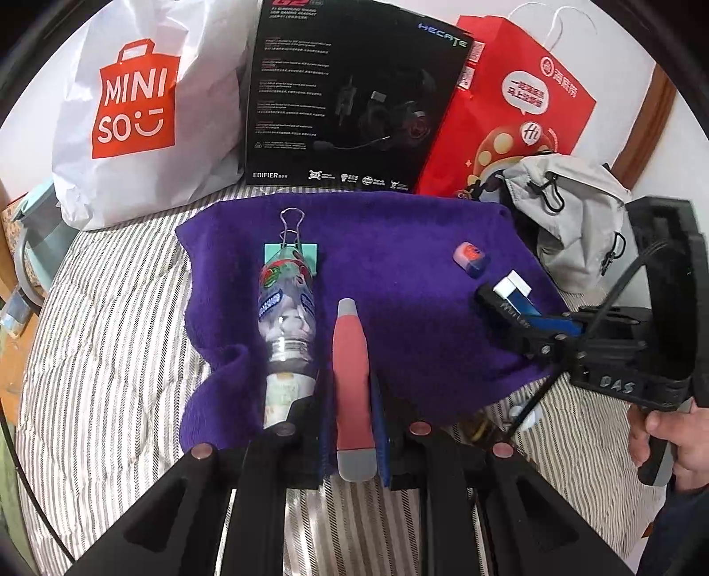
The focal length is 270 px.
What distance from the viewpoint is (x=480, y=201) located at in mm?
298

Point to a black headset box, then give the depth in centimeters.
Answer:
(345, 98), 21.1 centimeters

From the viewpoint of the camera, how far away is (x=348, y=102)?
216mm

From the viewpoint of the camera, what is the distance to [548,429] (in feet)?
0.595

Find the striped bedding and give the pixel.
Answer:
(101, 355)

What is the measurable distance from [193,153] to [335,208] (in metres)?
0.149

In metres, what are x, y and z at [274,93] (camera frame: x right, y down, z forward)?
(-0.073, -0.207, 0.195)

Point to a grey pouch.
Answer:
[576,213]

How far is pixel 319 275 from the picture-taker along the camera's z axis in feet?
0.718

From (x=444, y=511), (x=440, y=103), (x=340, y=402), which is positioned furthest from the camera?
(x=440, y=103)

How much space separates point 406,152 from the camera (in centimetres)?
27.3

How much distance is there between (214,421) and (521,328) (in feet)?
0.631

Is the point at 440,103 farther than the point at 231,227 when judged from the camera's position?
Yes

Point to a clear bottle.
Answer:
(287, 319)

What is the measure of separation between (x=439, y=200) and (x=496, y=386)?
20.4 cm

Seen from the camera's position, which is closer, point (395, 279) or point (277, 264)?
point (277, 264)

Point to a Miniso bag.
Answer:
(132, 115)

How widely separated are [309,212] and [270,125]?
0.362 ft

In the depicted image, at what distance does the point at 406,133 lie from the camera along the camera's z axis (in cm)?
25.2

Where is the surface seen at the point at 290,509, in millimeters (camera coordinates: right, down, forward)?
(-35, 118, 125)

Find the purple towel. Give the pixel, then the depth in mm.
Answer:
(399, 275), 238 mm

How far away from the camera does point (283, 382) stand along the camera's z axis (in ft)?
0.454

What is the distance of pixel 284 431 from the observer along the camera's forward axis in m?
0.077
